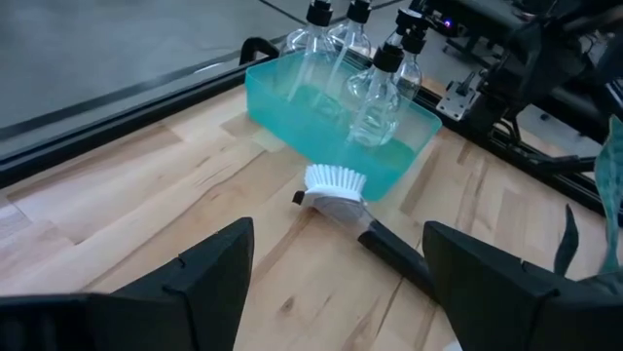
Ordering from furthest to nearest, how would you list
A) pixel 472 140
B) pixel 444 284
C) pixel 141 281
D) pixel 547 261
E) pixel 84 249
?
pixel 472 140, pixel 547 261, pixel 84 249, pixel 444 284, pixel 141 281

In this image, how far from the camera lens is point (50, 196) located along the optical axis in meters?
0.324

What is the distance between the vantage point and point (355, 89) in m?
0.358

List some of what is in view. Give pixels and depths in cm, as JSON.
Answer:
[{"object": "white-headed dish brush", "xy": [336, 180], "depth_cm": 37.8}, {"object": "teal tray", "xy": [293, 93], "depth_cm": 44.4}]

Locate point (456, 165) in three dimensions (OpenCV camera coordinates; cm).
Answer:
(25.1, -2.3, 55.5)

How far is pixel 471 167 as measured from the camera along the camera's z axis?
0.566 metres

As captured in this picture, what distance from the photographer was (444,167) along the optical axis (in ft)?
1.763

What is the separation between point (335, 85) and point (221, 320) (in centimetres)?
37.1

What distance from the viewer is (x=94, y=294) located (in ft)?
0.126

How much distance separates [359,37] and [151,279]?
1.391 ft

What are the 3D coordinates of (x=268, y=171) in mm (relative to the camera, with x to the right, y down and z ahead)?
(-65, -10, 448)

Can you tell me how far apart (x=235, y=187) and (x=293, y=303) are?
167 millimetres

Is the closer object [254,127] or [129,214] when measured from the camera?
[129,214]

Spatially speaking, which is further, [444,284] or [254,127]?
[254,127]

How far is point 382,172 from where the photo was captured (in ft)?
1.288

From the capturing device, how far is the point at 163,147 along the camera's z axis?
0.422m

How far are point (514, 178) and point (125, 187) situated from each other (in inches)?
24.68

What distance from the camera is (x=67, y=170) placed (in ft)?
1.158
